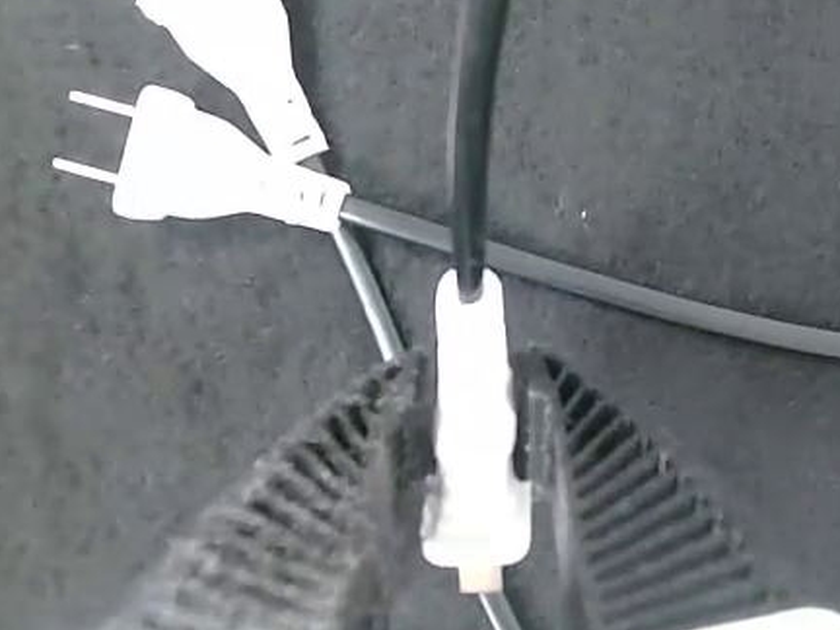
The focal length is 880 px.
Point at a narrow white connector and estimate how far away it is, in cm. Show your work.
Pixel: (477, 512)
Opposite edges: (476, 302), (476, 592)
Apparent size = 592 - 302 = 290 px
Real size ≈ 4.1 cm
Depth = focal length · real size / apparent size = 880 · 4.1 / 290 = 12.4 cm
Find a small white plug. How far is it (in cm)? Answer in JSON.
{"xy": [191, 166], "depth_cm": 16.6}
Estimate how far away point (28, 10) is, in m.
0.17
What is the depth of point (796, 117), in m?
0.17
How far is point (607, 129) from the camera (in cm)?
16.7
